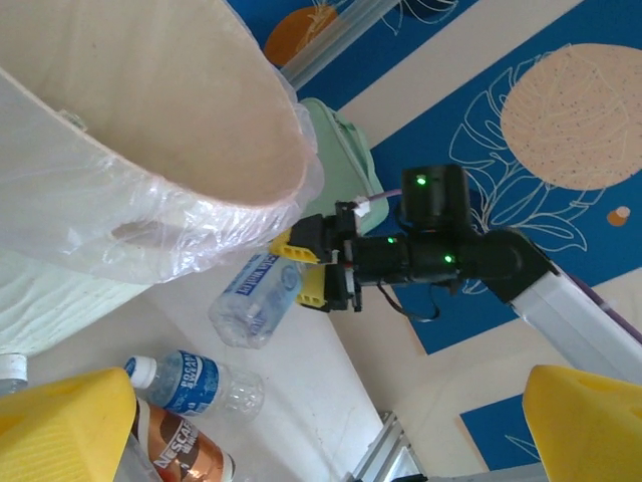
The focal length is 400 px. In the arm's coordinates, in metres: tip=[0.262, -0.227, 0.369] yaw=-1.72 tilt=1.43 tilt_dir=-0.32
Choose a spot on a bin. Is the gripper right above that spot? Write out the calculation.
Bin: at (131, 100)
Spot straight below the gripper: below the image
Gap right in the image ≈ -0.089 m
Gap up in the image ≈ 0.331 m
Image right, in the arm's axes = (cos(yaw), sin(yaw)) = (cos(-1.72), sin(-1.72)) = (-0.149, -0.989)
Image up, in the arm's axes = (-sin(yaw), cos(yaw)) = (0.989, -0.149)
Move = gap right · image right + gap up · image up = -0.089 · (-0.149, -0.989) + 0.331 · (0.989, -0.149) = (0.341, 0.039) m
Target = tip + move = (0.262, -0.227) + (0.341, 0.039) = (0.603, -0.188) m
Length of the move = √(0.341² + 0.039²) = 0.343 m
Lined up (within 0.02 m)? 0.343 ≥ 0.02, so no
